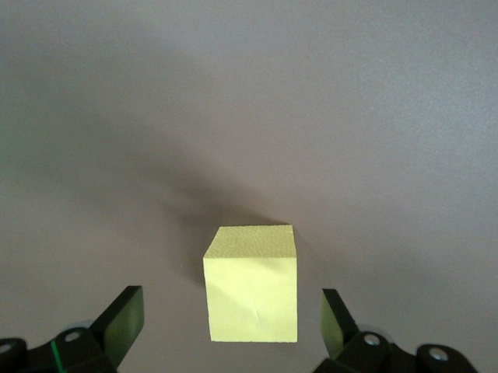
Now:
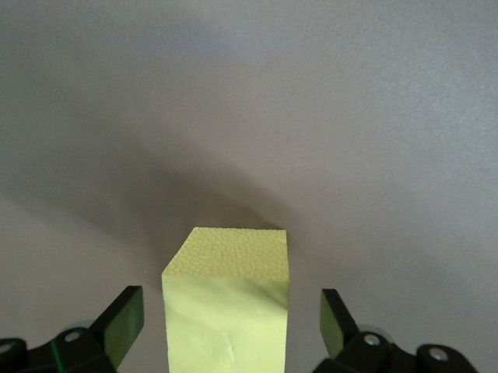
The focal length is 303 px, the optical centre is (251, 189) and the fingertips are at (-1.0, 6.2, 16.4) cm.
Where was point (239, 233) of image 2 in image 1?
[255, 229]
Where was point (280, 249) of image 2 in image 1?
[288, 237]
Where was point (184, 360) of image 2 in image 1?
[221, 324]
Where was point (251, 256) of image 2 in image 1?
[267, 243]
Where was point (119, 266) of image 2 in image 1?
[158, 262]
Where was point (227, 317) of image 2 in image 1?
[252, 288]
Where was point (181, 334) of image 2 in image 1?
[218, 304]
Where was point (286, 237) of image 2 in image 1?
[293, 229]
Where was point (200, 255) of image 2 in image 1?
[228, 245]
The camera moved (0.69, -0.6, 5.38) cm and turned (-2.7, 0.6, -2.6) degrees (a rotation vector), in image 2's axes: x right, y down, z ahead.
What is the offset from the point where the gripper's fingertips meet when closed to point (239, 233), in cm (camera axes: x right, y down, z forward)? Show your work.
Match in image 1: (255, 229)
Lens distortion: small
Corrected for the turn = (255, 229) rotated by (2.7, -0.6, 2.6) degrees = (250, 215)
Parallax in y = 215 - 233 = -18 px
Pixels from centre = 215 - 189 = 26 px
Depth = (focal length * move down - pixels from centre * move ahead) / parallax = (303 * (-0.6) - 26 * 5.38) / (-18) = (-181.8 - 139.88) / (-18) = -321.68 / (-18) = 17.9 cm
Right of the camera = (x - centre x) * depth / focal length = (239 - 251) * 17.9 / 303 = -0.7 cm
Down from the camera = (y - centre y) * depth / focal length = (233 - 189) * 17.9 / 303 = 2.6 cm
Offset = (right, down, depth) - fingertips = (-0.7, 2.6, 17.9) - (-1.0, 6.2, 16.4) = (0.3, -3.6, 1.5) cm
Between the fingers? no
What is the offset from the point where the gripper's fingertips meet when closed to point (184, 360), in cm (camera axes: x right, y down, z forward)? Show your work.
Match in image 1: (221, 324)
Lens distortion: small
Corrected for the turn = (221, 324) rotated by (2.7, -0.6, 2.6) degrees = (213, 306)
Parallax in y = 306 - 360 = -54 px
Pixels from centre = 306 - 189 = 117 px
Depth = (focal length * move down - pixels from centre * move ahead) / parallax = (303 * (-0.6) - 117 * 5.38) / (-54) = (-181.8 - 629.46) / (-54) = -811.26 / (-54) = 15.0 cm
Right of the camera = (x - centre x) * depth / focal length = (184 - 251) * 15.0 / 303 = -3.3 cm
Down from the camera = (y - centre y) * depth / focal length = (360 - 189) * 15.0 / 303 = 8.5 cm
Offset = (right, down, depth) - fingertips = (-3.3, 8.5, 15.0) - (-1.0, 6.2, 16.4) = (-2.3, 2.3, -1.4) cm
Between the fingers? no
